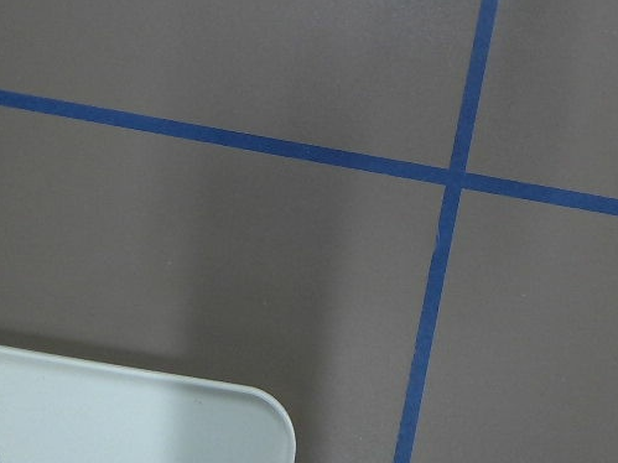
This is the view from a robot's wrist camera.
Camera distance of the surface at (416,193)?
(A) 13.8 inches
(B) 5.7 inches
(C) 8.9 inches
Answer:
A
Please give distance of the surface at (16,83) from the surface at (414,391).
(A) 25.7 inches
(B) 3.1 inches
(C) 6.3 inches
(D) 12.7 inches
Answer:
D
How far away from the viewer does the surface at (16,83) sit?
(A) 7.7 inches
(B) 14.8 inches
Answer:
B
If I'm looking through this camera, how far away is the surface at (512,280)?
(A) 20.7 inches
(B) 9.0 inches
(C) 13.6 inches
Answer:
C
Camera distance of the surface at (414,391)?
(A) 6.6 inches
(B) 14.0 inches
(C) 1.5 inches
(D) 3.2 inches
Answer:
B
